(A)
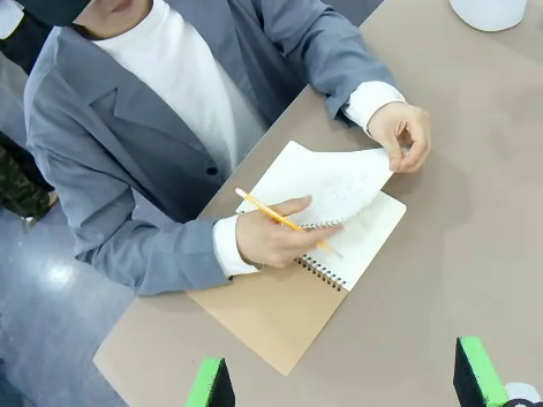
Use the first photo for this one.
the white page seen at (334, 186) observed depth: 0.585 metres
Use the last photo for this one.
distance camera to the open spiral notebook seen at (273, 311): 0.555 metres
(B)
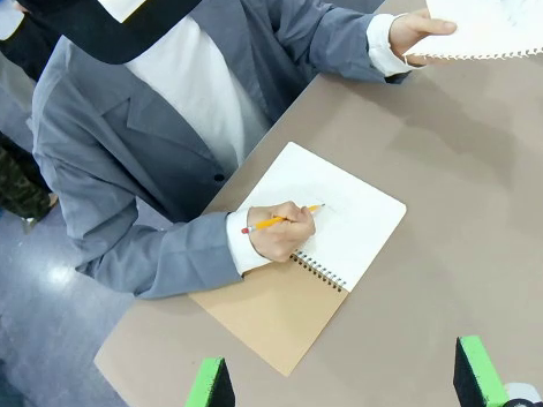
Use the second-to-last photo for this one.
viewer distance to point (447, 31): 0.635 metres
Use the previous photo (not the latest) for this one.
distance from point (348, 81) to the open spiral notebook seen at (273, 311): 0.341 metres
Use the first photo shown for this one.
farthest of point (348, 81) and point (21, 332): point (21, 332)
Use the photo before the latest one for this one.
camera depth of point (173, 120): 0.582 metres
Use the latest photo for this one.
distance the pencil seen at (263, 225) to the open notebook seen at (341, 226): 0.115 metres
